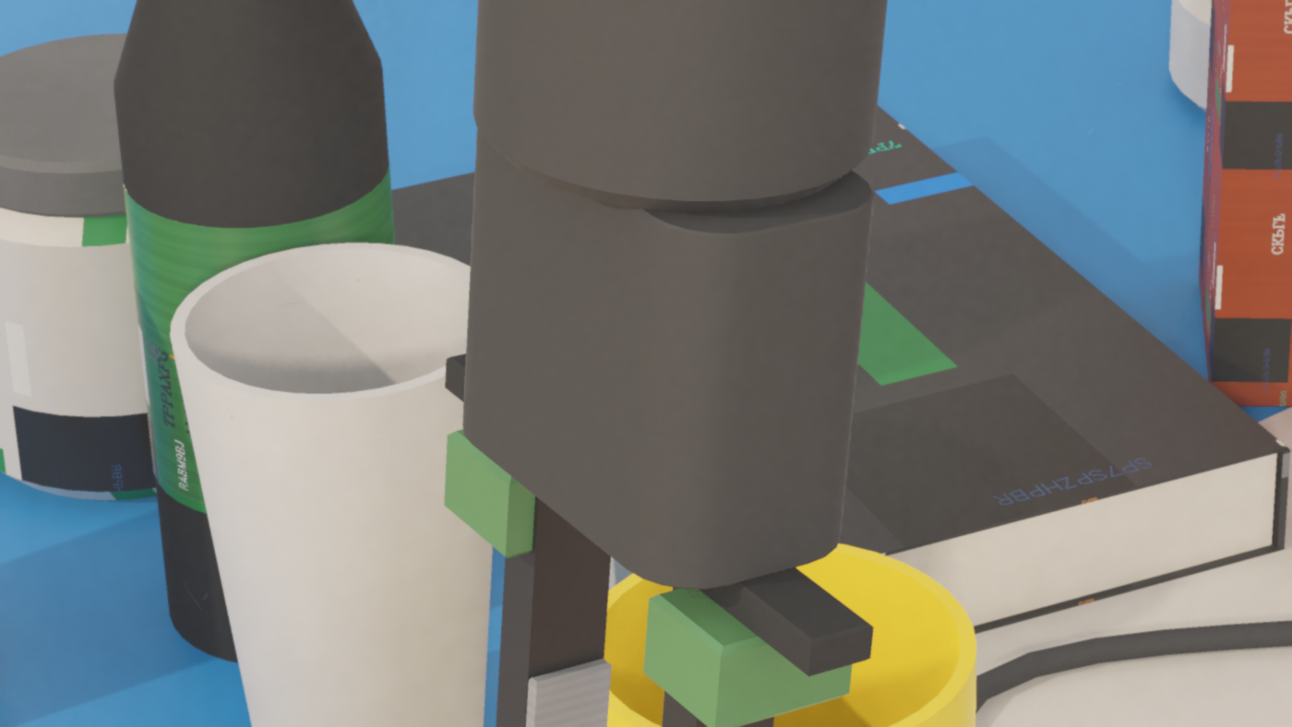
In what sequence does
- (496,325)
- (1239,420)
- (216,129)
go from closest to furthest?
(496,325) < (216,129) < (1239,420)

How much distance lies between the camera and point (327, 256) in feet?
2.71

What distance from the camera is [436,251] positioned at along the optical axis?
1008 mm

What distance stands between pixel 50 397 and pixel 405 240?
0.393 ft

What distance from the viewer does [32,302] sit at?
926mm

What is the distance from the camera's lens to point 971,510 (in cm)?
88.5

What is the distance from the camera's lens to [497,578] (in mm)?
920

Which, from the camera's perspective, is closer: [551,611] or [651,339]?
[651,339]

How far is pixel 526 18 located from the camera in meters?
0.51

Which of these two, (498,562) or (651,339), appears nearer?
(651,339)

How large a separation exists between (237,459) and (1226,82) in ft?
0.95

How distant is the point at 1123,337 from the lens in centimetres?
95.6

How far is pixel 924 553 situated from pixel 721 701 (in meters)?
0.35

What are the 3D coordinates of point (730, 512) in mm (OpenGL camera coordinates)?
(12, -21, -529)

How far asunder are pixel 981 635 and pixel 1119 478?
0.162ft

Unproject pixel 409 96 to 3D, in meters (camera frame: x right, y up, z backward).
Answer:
(-0.073, 0.082, -1.164)

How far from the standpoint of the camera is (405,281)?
82.5 centimetres

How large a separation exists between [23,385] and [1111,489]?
269 mm

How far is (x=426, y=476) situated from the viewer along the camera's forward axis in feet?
2.57

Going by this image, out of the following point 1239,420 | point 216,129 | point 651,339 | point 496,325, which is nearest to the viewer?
point 651,339

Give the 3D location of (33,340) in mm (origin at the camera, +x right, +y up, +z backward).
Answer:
(-150, 6, -932)
